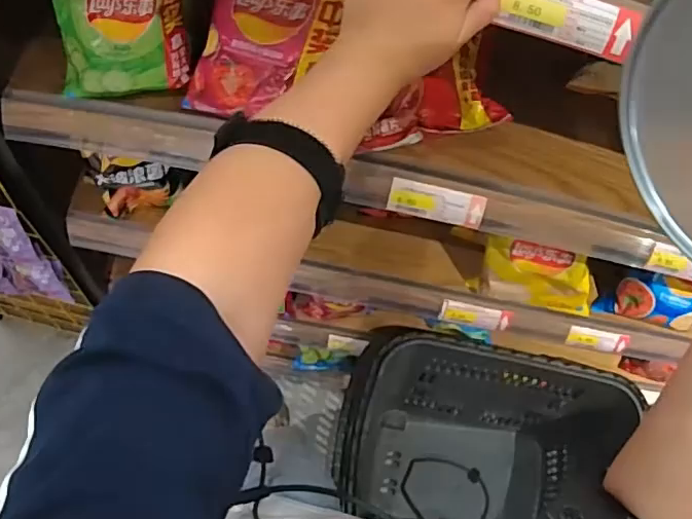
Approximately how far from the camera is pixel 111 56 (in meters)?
0.541

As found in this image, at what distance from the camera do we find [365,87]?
364 millimetres

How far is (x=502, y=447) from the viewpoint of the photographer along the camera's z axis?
1.284 m

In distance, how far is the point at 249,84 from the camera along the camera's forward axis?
55.3 centimetres

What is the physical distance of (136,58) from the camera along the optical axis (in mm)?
548

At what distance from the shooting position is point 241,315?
10.44 inches

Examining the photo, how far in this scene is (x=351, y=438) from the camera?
0.950 meters
